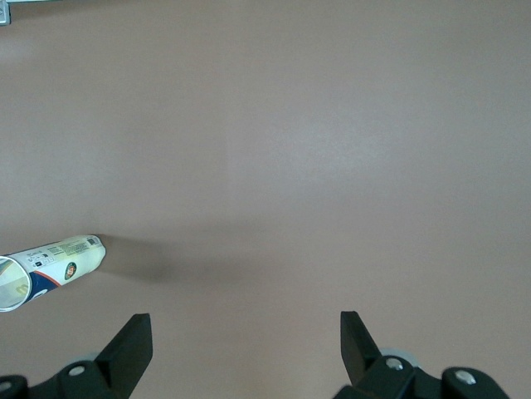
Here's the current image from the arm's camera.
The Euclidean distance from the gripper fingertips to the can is 41.1 centimeters.
